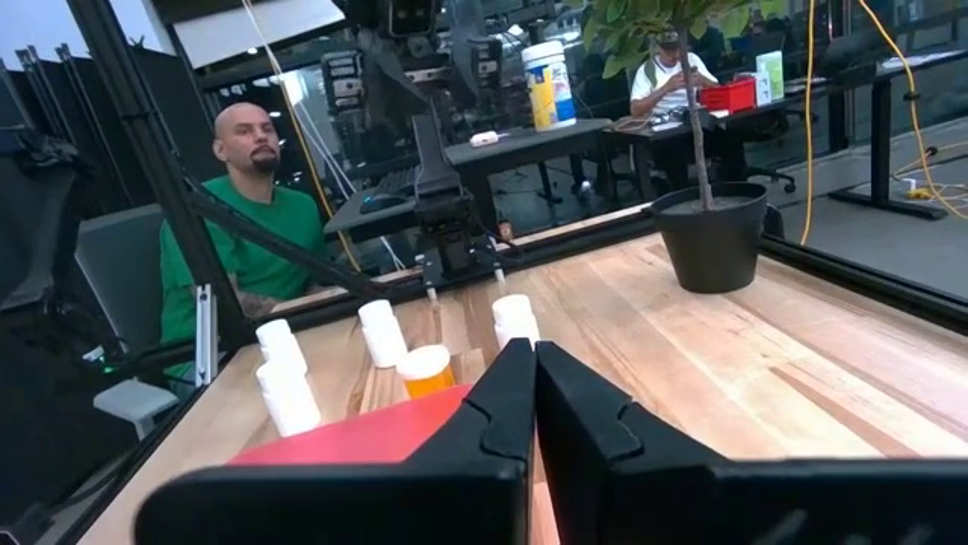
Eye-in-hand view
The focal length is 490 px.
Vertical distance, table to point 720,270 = 3 centimeters.
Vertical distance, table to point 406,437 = 5 centimeters.
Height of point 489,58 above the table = 30 centimeters.
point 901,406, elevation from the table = 0 centimeters.
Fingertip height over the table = 20 centimeters.
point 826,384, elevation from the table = 0 centimeters.
